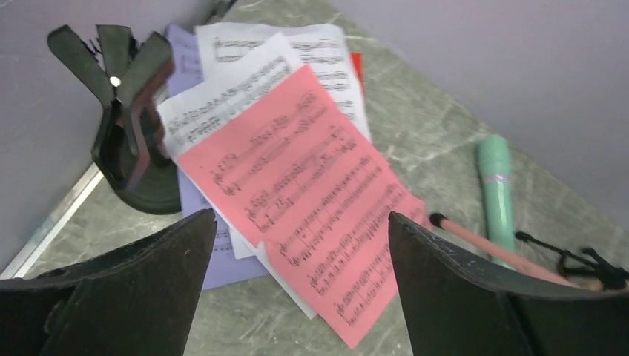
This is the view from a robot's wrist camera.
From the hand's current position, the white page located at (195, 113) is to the left.
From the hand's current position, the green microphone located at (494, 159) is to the right.
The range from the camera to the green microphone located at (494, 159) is 481 mm.
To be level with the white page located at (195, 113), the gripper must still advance 203 mm.
